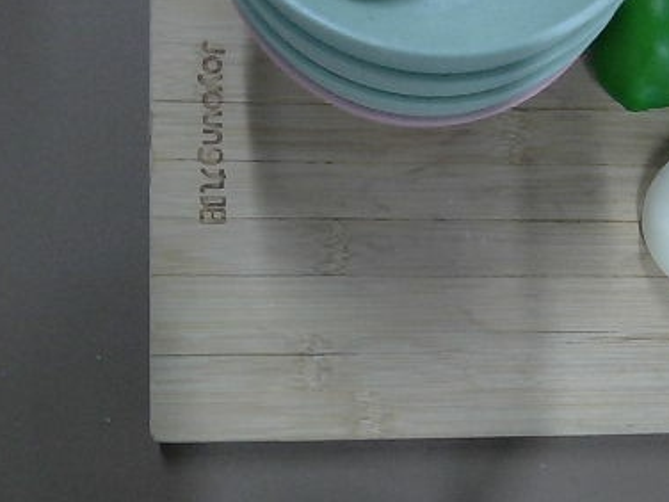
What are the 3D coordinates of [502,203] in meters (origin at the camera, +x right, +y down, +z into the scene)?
(0.067, -0.019, 0.324)

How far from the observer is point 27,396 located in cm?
33.8

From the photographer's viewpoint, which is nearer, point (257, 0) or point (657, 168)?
point (257, 0)

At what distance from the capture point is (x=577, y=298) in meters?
0.322

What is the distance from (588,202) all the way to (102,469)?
22.2cm

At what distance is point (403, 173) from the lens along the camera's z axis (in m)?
0.326

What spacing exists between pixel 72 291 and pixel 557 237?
196mm

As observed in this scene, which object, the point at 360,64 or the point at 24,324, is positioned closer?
the point at 360,64

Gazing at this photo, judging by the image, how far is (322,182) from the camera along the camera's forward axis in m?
0.326

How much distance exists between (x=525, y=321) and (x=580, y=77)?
10.0 centimetres

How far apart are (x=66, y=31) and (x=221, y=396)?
159 millimetres

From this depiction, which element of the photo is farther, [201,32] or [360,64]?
[201,32]

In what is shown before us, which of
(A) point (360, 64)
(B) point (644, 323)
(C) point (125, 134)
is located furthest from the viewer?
(C) point (125, 134)

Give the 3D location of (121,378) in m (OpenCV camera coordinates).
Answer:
(-0.085, 0.051, 0.338)

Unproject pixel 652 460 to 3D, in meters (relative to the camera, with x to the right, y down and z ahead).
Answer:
(0.133, 0.088, 0.331)

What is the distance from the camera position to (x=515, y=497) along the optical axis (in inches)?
13.03

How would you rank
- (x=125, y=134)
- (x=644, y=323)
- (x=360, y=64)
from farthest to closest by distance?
(x=125, y=134), (x=644, y=323), (x=360, y=64)

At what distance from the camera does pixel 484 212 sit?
32.4 cm

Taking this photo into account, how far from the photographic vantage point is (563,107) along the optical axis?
1.072 feet

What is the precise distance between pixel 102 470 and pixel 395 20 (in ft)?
0.684

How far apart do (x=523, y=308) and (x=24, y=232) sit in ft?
0.662

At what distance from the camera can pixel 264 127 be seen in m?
0.327

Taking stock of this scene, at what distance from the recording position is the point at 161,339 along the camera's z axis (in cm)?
32.3
